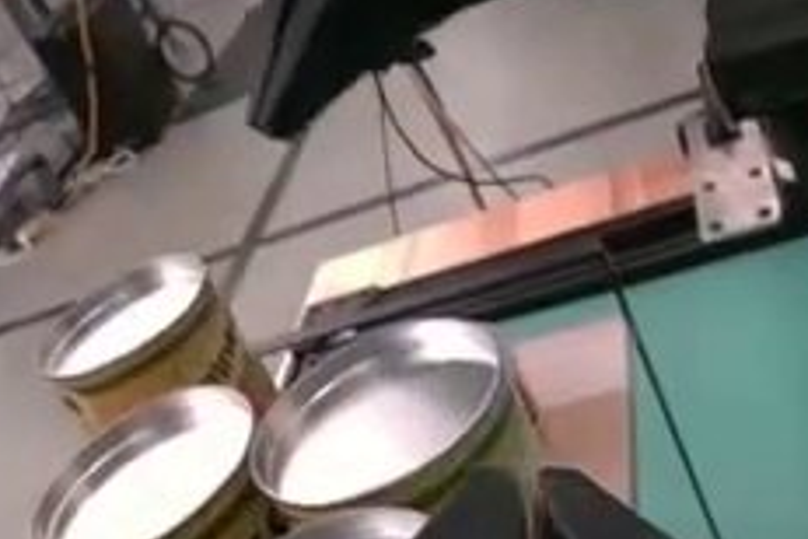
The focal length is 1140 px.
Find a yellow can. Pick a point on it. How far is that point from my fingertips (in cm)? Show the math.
Where the fingertips would meet: pixel (528, 517), depth: about 11.0 cm
Yellow can: pixel (145, 341), depth: about 36.9 cm
Ahead = object depth - fingertip depth = 36.9 - 11.0 = 25.9 cm
Right of the fingertips: about -10.1 cm
Down from the fingertips: about -1.2 cm
Distance = sqrt(ahead^2 + right^2 + down^2) = sqrt(25.9^2 + (-10.1)^2 + (-1.2)^2) = 27.8 cm
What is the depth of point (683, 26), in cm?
333.1
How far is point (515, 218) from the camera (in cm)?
85.4
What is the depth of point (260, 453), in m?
0.282
